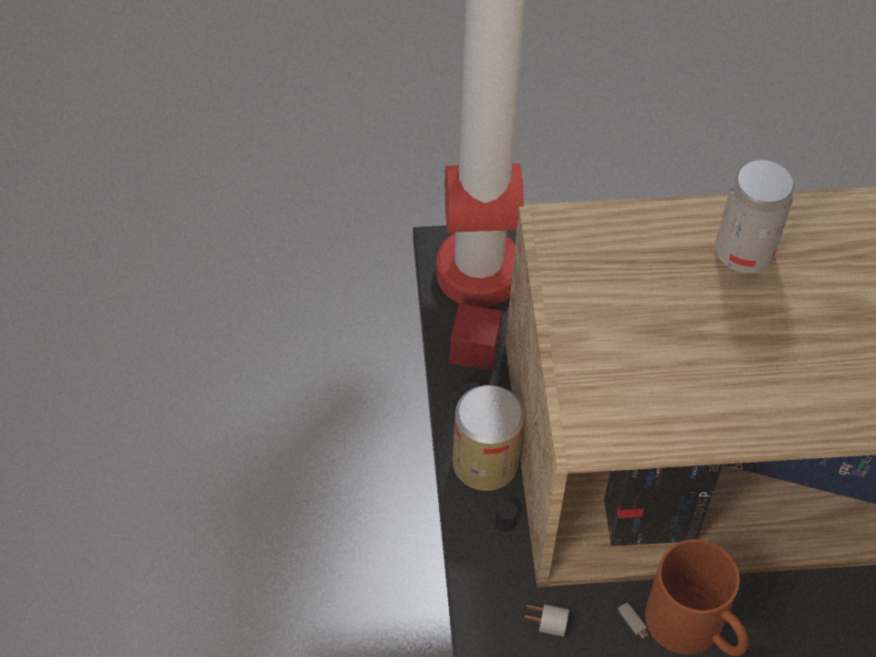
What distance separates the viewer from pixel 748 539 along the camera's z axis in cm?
168.3

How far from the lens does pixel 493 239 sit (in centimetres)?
179.4

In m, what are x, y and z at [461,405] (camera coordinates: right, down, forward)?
(0.025, 0.083, 1.657)

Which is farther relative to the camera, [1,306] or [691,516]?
[1,306]

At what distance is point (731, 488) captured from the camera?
67.69 inches

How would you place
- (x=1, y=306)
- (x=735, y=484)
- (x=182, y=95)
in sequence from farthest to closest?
(x=182, y=95) > (x=1, y=306) > (x=735, y=484)

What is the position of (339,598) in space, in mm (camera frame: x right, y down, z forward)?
(-146, 402, 2308)

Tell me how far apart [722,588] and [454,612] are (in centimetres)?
28.1

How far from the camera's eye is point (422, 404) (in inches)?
98.72

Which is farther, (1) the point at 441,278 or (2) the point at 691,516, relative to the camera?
(1) the point at 441,278

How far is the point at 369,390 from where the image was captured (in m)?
2.521

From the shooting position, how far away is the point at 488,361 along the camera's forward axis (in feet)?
5.911

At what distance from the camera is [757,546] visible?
1.679 metres

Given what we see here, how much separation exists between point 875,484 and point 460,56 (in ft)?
4.985

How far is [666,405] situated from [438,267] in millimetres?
454

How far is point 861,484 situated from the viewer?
1689mm

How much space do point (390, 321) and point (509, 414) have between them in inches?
38.10
